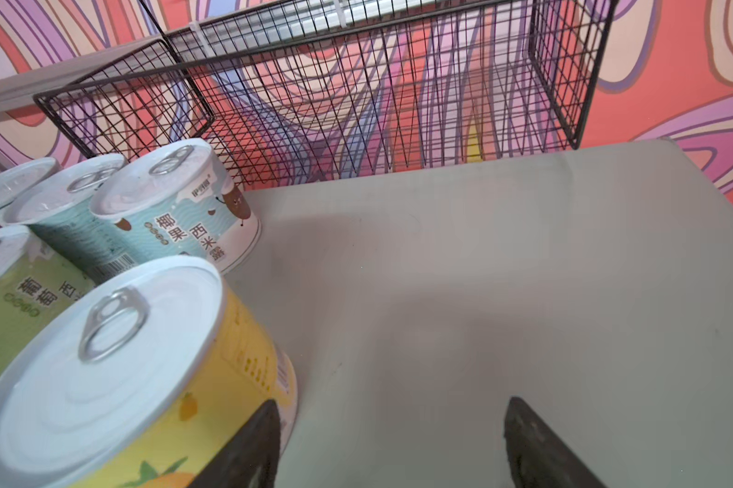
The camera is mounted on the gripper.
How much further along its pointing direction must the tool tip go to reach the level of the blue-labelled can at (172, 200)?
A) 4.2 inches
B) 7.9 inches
A

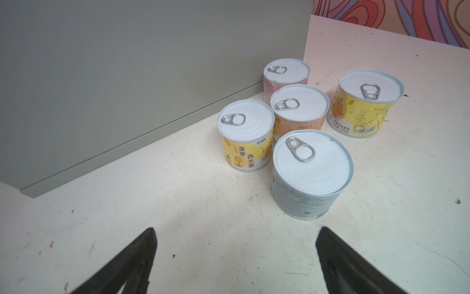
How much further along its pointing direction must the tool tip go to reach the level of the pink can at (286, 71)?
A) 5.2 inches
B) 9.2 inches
B

